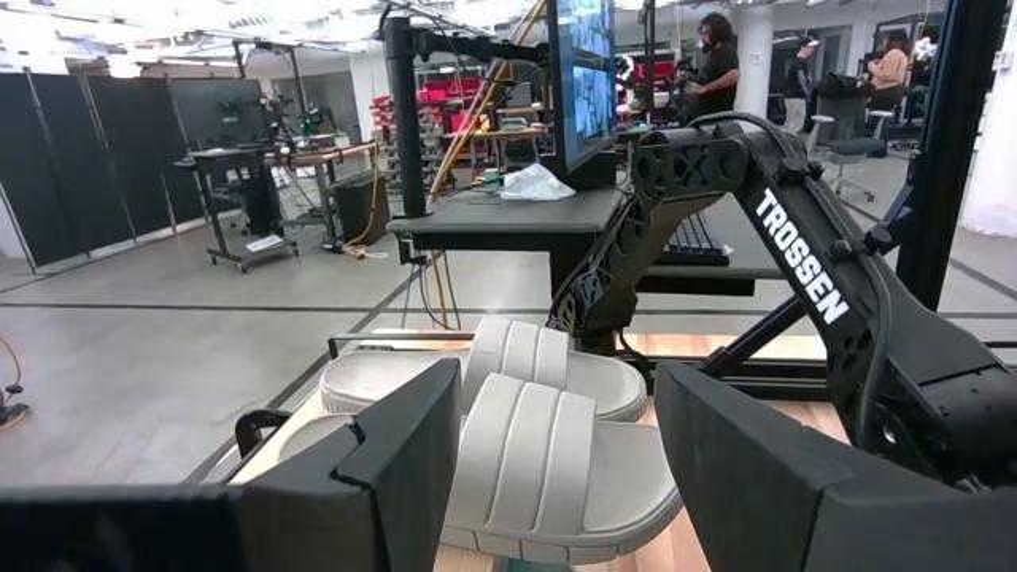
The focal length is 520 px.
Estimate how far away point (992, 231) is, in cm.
359.1
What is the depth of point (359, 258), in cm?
423.2
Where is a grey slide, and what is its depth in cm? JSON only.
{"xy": [520, 350], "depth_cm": 37.5}
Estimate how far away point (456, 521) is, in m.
0.27
